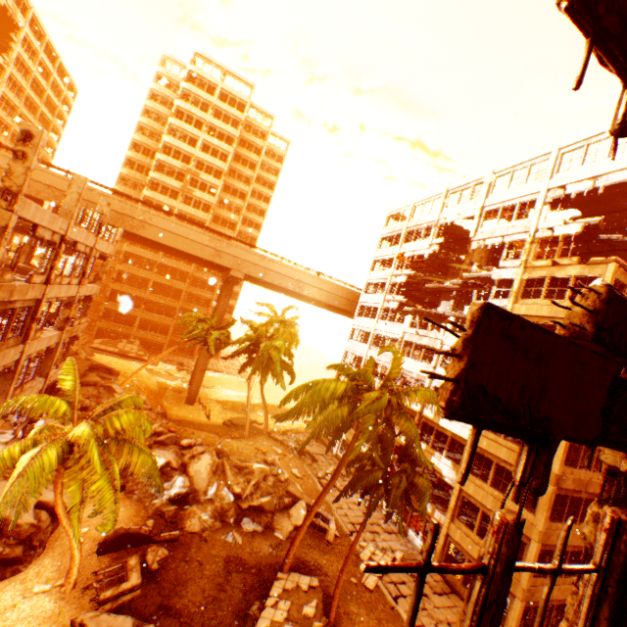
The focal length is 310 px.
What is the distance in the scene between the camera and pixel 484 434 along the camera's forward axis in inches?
802

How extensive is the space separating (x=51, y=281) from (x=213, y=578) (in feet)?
53.0

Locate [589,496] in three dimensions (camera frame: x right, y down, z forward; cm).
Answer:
(1563, 1035, 1777)

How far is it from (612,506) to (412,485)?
42.4 ft

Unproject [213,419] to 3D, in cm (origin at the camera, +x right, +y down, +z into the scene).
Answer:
(-1201, 1271, 3750)

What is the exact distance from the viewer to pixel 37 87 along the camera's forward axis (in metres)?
49.9

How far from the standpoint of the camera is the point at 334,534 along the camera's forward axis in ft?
68.1

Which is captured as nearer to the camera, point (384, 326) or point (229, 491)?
point (229, 491)

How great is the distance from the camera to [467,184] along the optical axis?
94.8 ft

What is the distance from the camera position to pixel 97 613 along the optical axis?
34.1 feet

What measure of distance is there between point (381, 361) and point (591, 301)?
1209 inches

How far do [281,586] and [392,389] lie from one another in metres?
10.8

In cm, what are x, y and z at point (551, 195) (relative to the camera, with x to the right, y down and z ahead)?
(1616, -803, 2133)

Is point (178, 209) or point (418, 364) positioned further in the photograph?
point (178, 209)

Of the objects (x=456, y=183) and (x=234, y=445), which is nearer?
(x=234, y=445)

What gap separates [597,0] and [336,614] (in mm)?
20424

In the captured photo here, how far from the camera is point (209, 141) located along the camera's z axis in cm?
5050

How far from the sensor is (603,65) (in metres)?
2.39

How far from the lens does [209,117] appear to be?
5025cm

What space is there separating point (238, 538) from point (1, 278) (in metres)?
16.5

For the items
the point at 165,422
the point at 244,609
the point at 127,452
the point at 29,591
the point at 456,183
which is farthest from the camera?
the point at 456,183

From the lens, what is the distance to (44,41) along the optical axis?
47750 mm

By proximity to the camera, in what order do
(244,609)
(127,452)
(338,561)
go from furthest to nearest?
(338,561) > (244,609) > (127,452)
